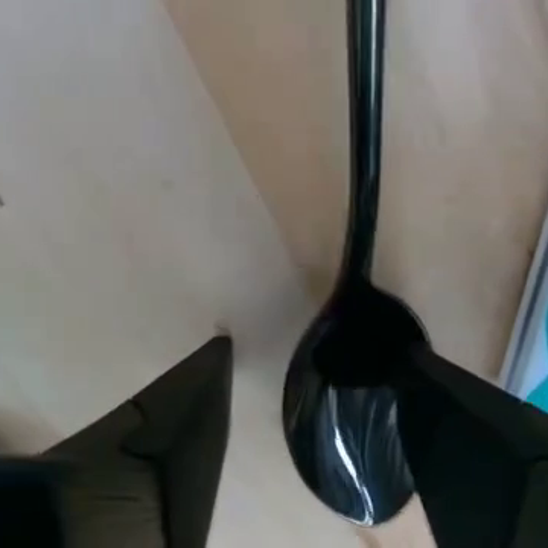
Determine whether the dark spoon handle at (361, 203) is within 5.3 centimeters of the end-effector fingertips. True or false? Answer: True.
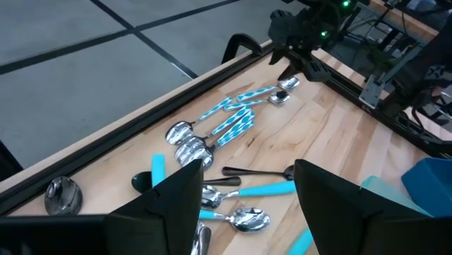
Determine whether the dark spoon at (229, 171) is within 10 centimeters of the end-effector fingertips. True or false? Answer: False.
